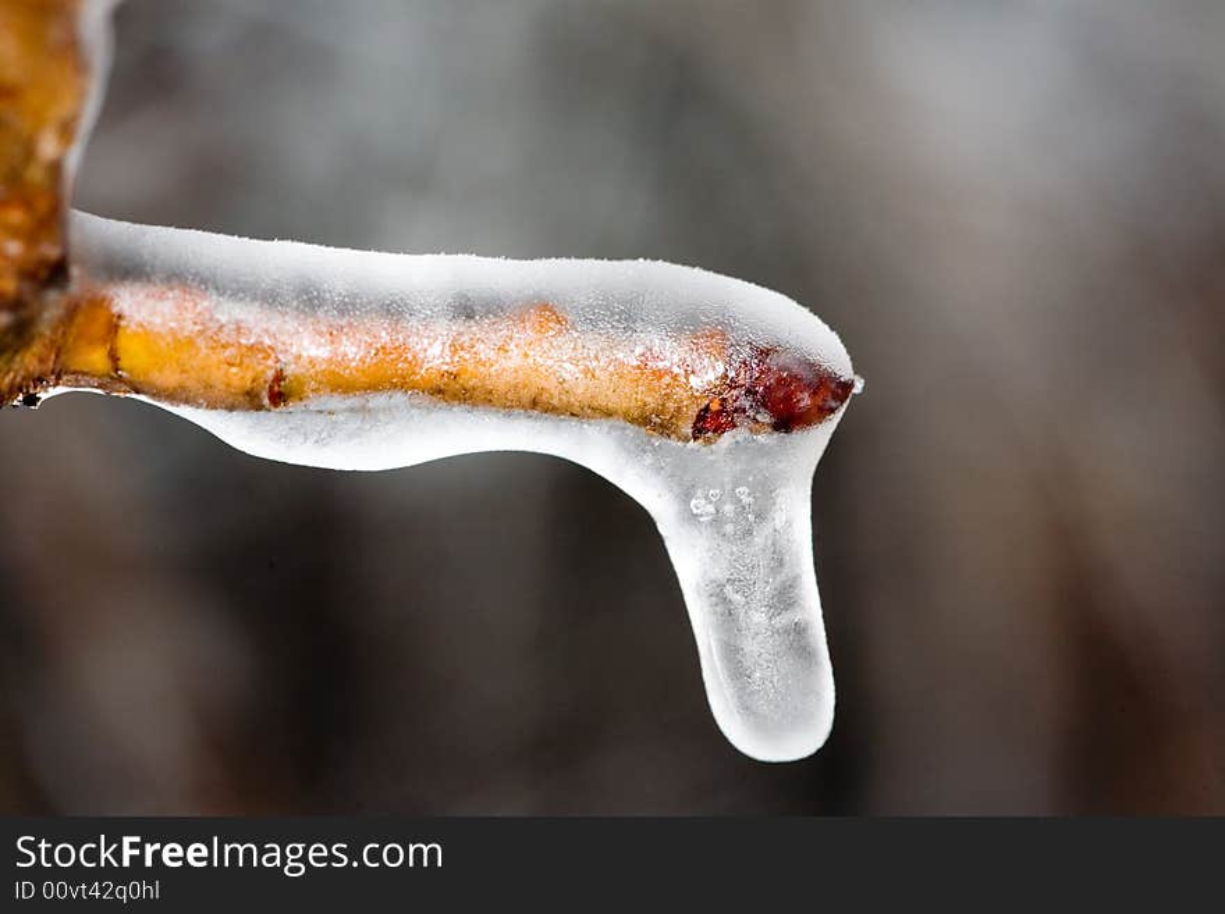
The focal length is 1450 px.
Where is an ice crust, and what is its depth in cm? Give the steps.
Pixel: (673, 480)
Opposite edges: (77, 213), (812, 569)
Apparent span = √((812 − 77)² + (569 − 213)²) = 817 px
Physical span ≈ 3.2 cm
Distance = focal length × physical span ÷ apparent span = 1450 × 3.2 ÷ 817 = 5.7 cm
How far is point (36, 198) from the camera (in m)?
0.044
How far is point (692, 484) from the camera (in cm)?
6.0
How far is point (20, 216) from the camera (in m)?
0.044
